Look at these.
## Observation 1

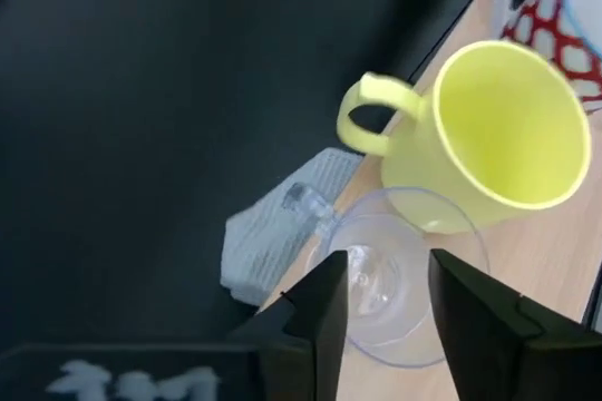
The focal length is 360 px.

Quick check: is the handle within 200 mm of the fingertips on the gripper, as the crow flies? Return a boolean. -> True
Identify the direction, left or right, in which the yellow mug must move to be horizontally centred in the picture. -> left
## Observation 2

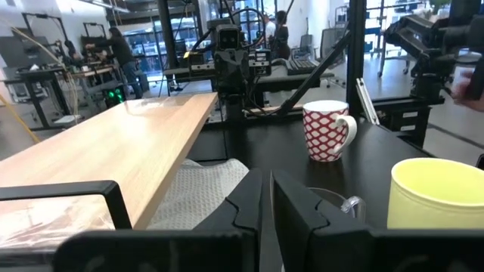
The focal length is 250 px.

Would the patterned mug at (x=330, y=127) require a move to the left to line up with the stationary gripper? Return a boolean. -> True
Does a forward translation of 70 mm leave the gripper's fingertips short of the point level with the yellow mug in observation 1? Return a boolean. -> True
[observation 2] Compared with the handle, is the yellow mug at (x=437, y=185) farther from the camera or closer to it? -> closer
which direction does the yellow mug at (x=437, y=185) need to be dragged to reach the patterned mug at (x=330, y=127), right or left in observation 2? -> left
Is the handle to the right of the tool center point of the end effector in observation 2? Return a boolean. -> True
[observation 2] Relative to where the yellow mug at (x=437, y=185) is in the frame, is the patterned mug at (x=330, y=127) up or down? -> up
